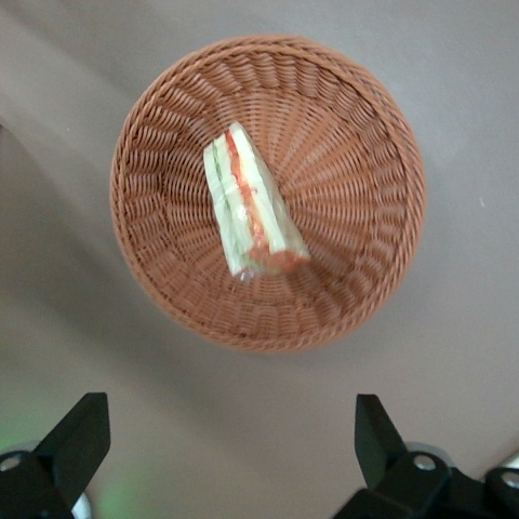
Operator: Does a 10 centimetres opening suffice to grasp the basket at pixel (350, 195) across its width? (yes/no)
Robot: No
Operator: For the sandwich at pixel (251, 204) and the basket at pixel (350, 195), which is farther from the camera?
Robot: The basket is further away.
